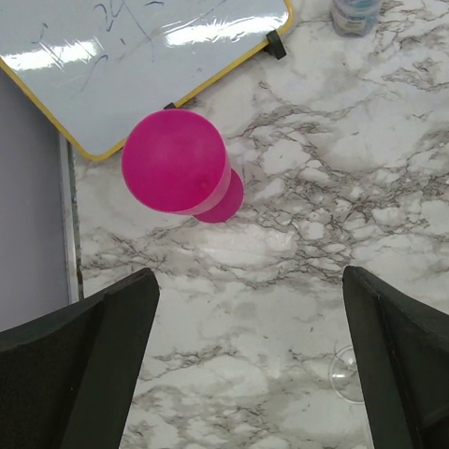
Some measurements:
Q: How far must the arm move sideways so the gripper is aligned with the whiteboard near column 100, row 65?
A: 171 millimetres left, approximately.
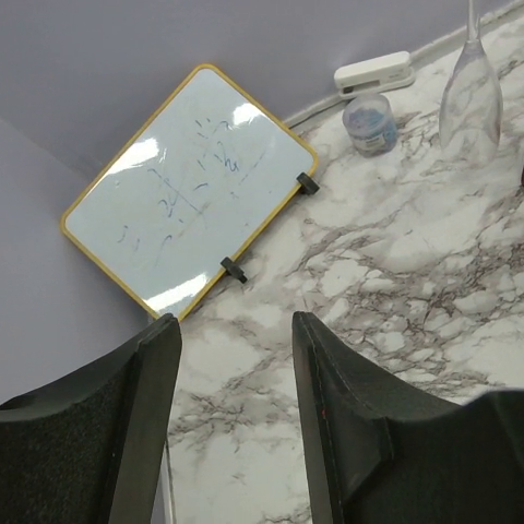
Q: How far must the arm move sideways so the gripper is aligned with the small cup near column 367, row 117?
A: 147 millimetres right, approximately.
